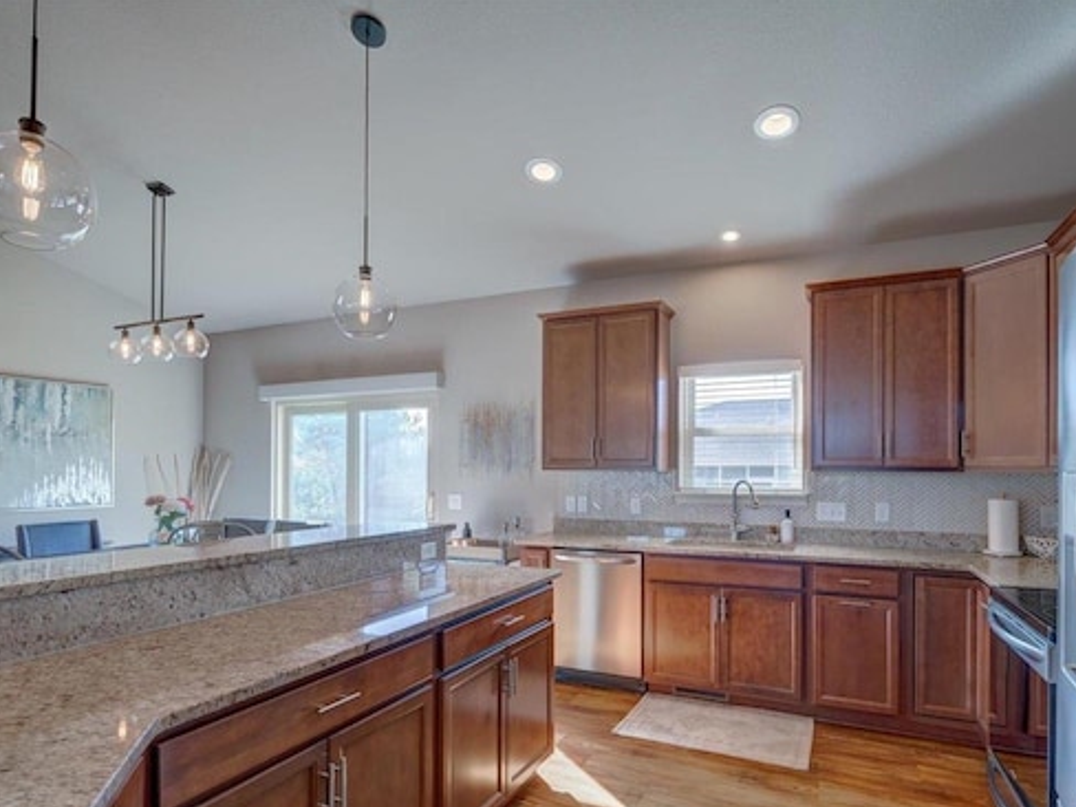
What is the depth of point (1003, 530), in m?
3.312
